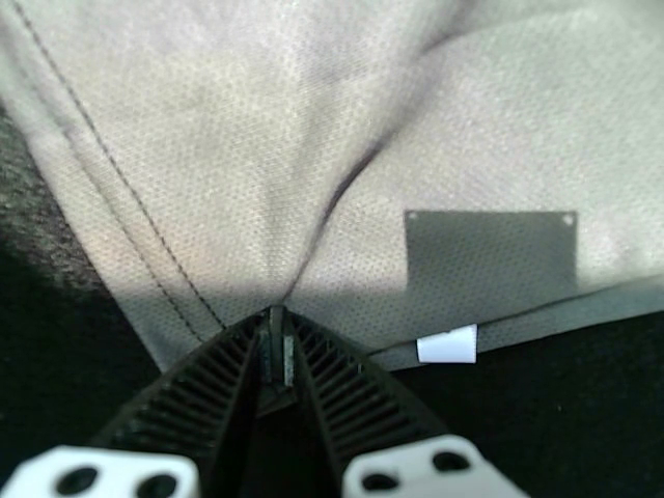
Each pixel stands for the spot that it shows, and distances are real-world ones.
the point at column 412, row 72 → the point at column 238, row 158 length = 5.0 cm
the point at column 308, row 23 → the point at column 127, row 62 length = 4.7 cm
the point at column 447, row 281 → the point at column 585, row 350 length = 4.7 cm
